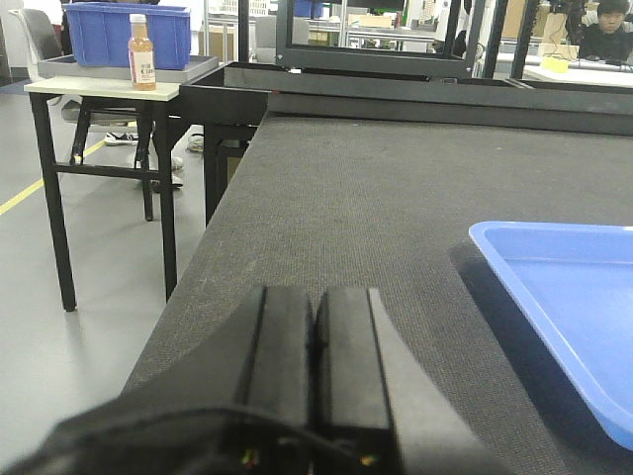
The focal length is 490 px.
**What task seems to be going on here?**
The gripper is held over a mostly bare table beside a tray, but the exact task isn't clear.

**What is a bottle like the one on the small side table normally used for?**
It is normally used to hold and pour a liquid.

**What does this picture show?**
A gripper reaches over a dark, textured table with a blue tray at its right side, while a bottle on a small side table, a blue bin and a person are visible in the room behind.

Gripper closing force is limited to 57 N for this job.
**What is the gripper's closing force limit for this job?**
57 N

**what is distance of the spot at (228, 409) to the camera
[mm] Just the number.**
66

